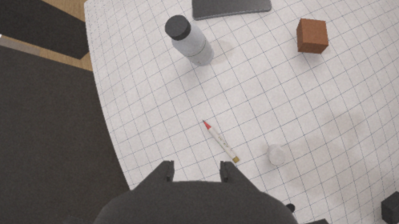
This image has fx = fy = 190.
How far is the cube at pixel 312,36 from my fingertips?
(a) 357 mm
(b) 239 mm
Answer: b
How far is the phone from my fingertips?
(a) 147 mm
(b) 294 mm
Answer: b
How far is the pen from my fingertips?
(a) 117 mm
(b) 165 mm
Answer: b
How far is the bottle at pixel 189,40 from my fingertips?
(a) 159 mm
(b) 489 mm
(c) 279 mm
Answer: a
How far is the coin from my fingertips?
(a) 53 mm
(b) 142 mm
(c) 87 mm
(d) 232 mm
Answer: d
